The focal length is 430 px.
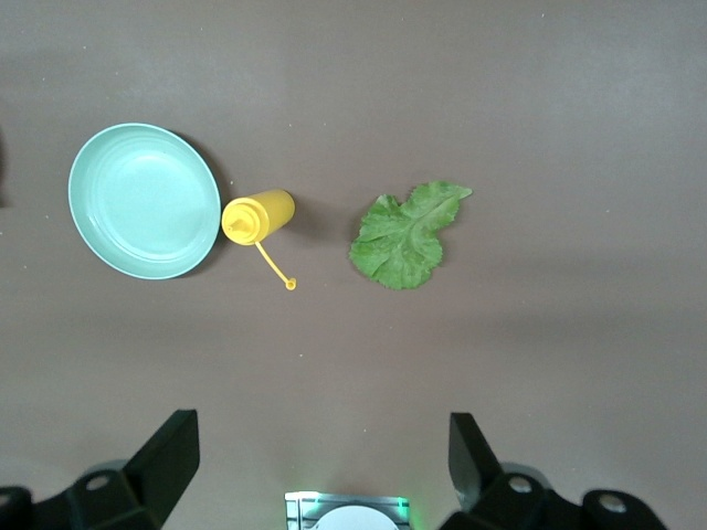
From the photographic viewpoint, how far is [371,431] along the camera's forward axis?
63.8 centimetres

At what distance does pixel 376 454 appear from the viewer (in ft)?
2.127

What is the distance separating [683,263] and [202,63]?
0.654m

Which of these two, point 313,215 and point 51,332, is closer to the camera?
point 313,215

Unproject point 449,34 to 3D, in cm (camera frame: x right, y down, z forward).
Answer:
(10.7, -26.9, 49.2)

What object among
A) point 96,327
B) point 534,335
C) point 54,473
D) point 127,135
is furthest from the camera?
point 54,473

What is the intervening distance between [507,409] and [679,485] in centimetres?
28.7

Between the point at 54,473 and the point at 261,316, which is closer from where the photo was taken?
the point at 261,316

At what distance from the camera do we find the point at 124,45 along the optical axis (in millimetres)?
515

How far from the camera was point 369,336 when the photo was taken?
0.598 m

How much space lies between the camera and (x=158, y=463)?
119 mm

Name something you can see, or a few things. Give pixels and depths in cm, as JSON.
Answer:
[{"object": "lettuce", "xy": [407, 234], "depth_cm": 54.4}]

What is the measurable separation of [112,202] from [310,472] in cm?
48.8

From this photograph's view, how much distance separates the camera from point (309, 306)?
1.941ft

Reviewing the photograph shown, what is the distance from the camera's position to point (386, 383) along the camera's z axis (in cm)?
61.6

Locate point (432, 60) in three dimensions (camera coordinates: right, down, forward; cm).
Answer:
(8.9, -24.3, 50.0)

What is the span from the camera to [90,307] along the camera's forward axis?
0.612m

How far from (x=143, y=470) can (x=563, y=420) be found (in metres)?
0.637
